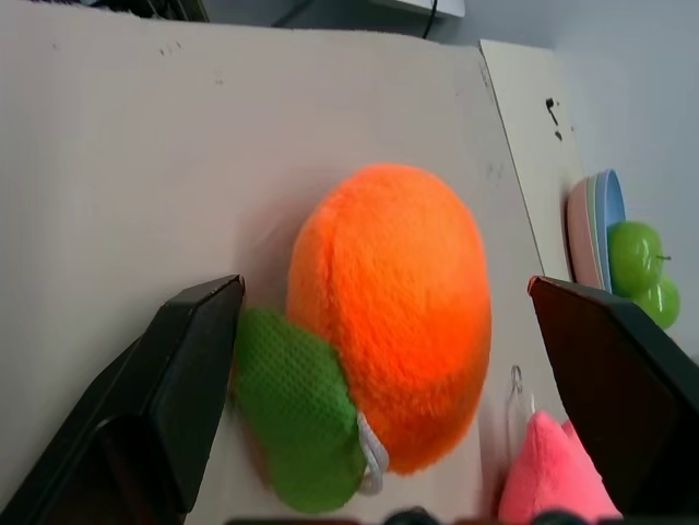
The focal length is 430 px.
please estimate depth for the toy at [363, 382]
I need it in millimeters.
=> approximately 86 mm
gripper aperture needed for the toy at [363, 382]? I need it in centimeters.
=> approximately 6.6 cm
